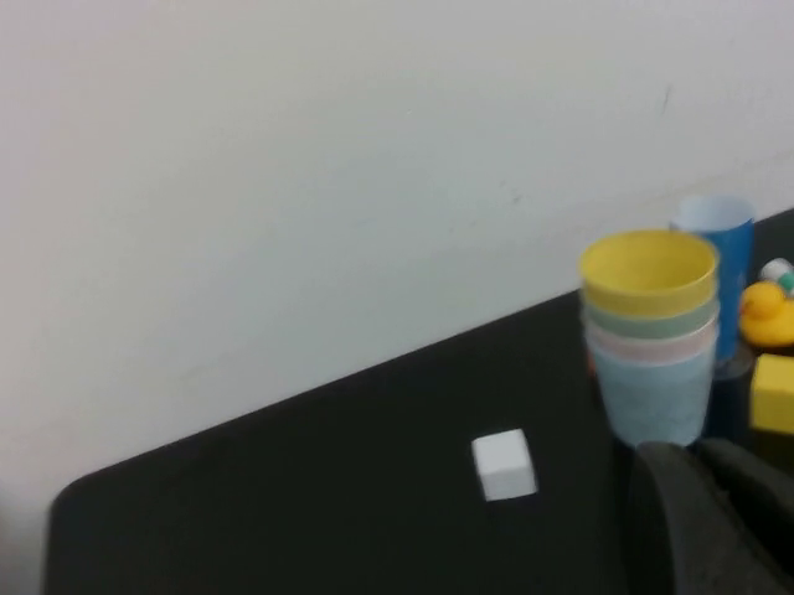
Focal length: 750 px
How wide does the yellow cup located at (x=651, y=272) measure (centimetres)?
7.7 centimetres

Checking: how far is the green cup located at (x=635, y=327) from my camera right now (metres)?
0.457 metres

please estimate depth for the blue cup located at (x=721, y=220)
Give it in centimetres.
52.9 centimetres

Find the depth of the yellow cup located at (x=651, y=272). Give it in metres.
0.486 metres

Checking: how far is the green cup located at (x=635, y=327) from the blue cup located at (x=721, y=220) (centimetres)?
13.1 centimetres

